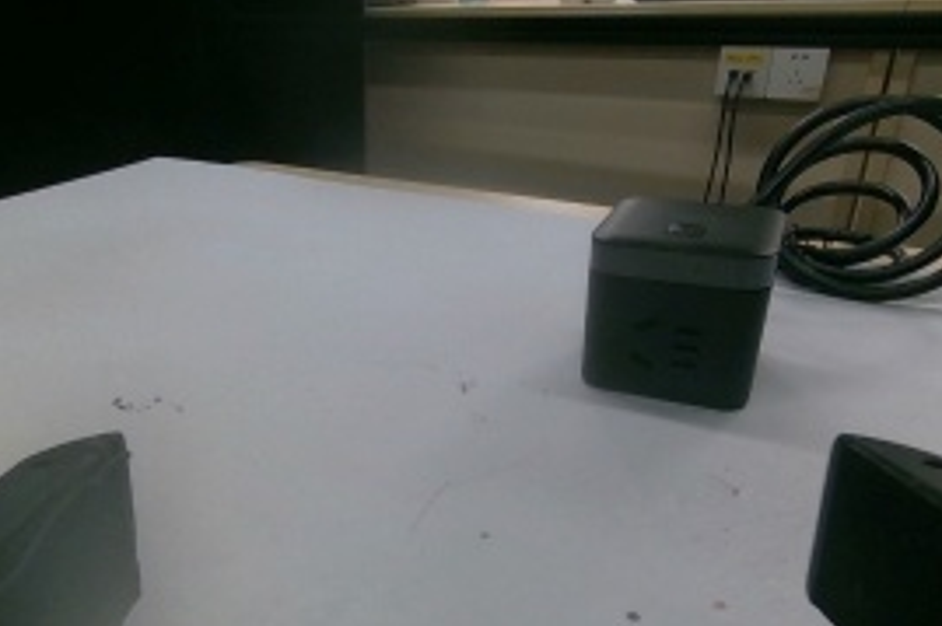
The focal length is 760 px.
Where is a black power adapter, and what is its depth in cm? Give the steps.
Pixel: (684, 250)
Edges: (591, 294), (766, 310)
Span in pixels = sqrt((766 - 591)^2 + (310 - 294)^2) = 176 px
Real span ≈ 5.6 cm
Depth = focal length * real span / span in pixels = 760 * 5.6 / 176 = 24.2 cm
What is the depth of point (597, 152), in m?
1.53
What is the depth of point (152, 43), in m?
1.04
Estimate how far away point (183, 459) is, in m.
0.25
